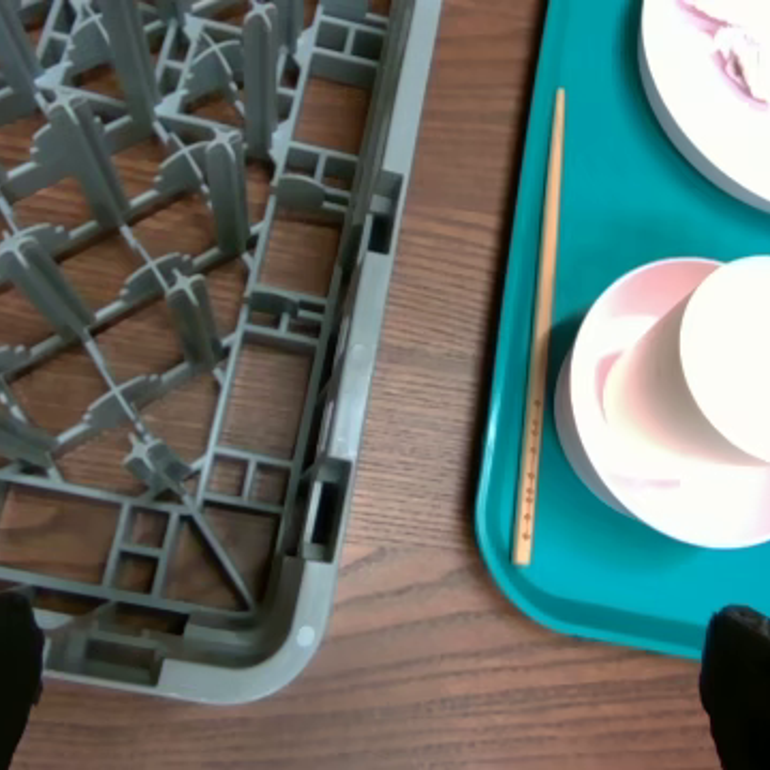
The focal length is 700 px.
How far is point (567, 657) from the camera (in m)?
0.296
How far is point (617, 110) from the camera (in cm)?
36.3
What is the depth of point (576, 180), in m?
0.349
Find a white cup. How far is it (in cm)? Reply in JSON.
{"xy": [745, 383], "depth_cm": 23.8}
